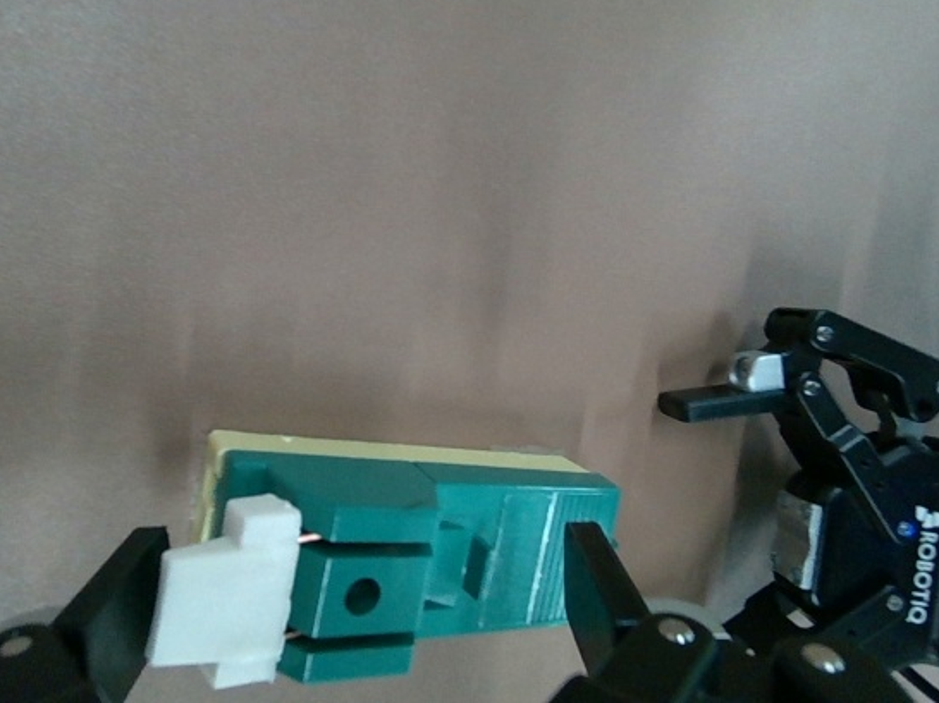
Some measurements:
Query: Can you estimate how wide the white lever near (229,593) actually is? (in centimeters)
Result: 2.6
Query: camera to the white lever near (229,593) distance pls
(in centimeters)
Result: 12.9
